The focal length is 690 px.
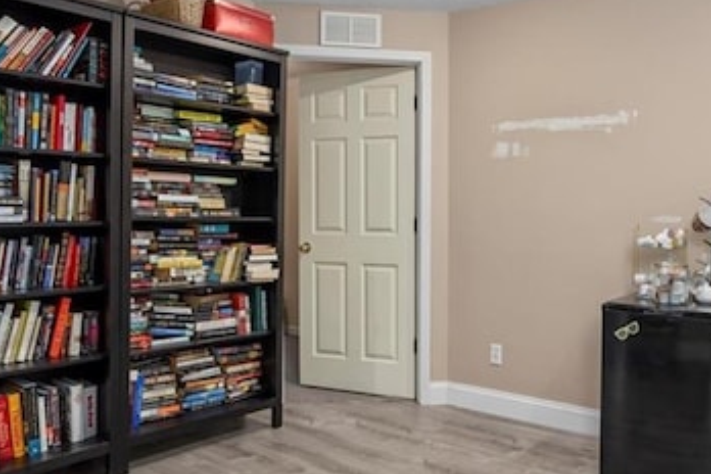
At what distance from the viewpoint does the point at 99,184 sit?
131 inches

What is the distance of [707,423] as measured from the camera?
275 cm

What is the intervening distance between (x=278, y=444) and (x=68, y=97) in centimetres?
201

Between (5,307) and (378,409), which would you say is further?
(378,409)

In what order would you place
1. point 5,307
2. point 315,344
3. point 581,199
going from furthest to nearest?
point 315,344, point 581,199, point 5,307

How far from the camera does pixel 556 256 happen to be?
12.7 ft

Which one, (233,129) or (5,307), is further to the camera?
(233,129)

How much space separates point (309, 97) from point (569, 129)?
1833mm

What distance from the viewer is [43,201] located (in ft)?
10.4

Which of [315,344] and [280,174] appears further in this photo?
[315,344]

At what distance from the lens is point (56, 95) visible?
3.32 meters

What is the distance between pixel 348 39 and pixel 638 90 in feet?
5.76

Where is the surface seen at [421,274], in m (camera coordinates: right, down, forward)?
(0.43, 0.23, 4.38)

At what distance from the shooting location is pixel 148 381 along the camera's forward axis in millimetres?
3578

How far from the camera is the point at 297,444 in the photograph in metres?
3.74

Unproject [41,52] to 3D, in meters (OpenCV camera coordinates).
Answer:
(-1.33, -0.80, 3.09)

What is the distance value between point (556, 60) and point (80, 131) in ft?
8.20

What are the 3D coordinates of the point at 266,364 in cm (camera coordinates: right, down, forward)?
(-49, 72, 406)

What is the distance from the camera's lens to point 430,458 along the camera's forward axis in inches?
137

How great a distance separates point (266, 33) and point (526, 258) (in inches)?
77.1

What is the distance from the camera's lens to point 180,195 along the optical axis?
367cm

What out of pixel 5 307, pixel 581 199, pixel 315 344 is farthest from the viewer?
pixel 315 344

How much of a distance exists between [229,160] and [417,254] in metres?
1.32
